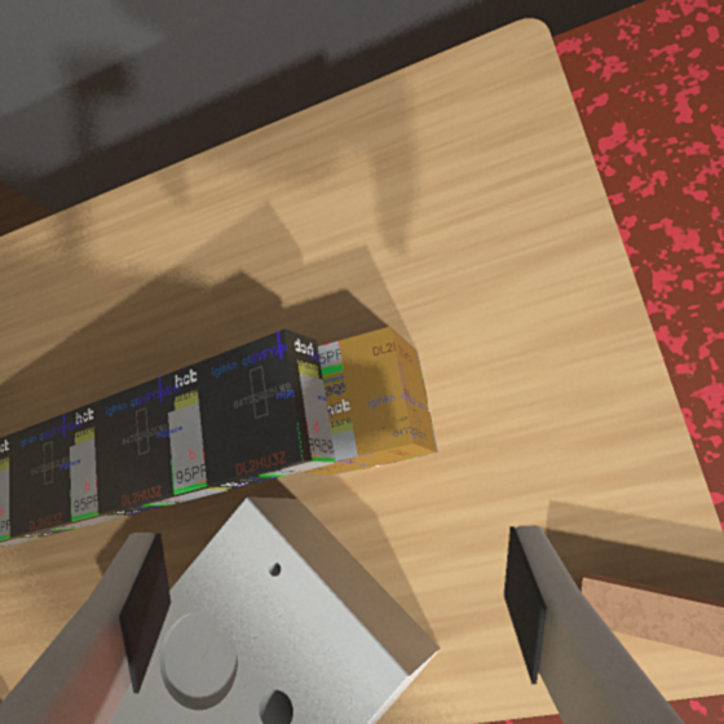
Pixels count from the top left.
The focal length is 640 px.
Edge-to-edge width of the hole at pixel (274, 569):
5 millimeters
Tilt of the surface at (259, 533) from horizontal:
0 degrees
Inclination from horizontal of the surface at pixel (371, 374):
0 degrees
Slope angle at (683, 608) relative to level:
1 degree
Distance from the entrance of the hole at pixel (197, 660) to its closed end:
3 millimeters
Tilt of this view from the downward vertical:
23 degrees
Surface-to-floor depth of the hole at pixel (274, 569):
8 millimeters
